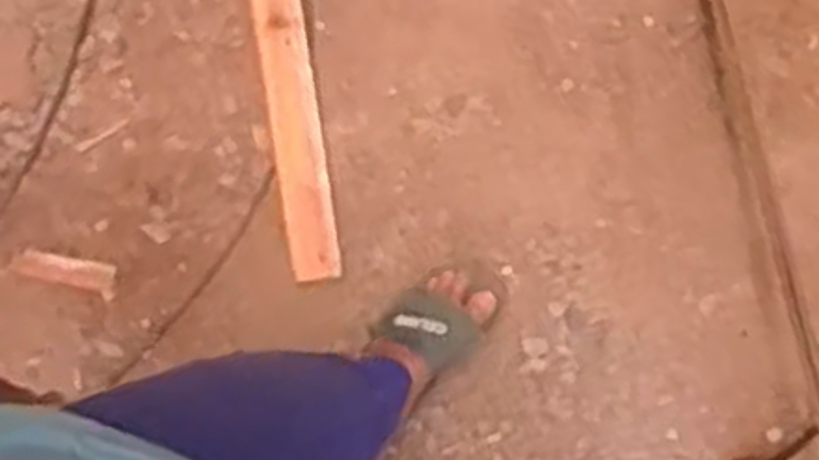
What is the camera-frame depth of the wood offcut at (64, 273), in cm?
148.1
